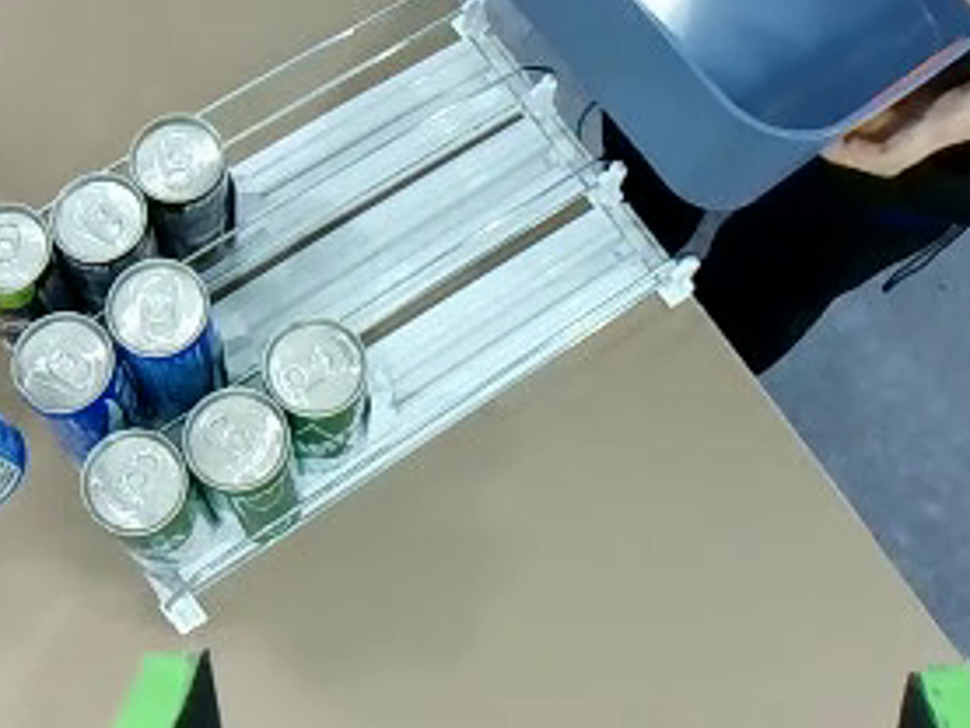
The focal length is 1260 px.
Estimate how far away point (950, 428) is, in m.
1.813
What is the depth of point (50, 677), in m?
0.676
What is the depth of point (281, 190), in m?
0.782
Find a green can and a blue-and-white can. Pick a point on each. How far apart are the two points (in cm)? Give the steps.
Green can: at (236, 432), depth ≈ 59.4 cm
Blue-and-white can: at (64, 362), depth ≈ 59.1 cm
Offset in the image plane ≈ 9.3 cm
Depth offset = 59.4 - 59.1 = 0.3 cm
Distance = √(offset in the image plane² + depth offset²) = √(9.3² + 0.3²) = 9.3 cm
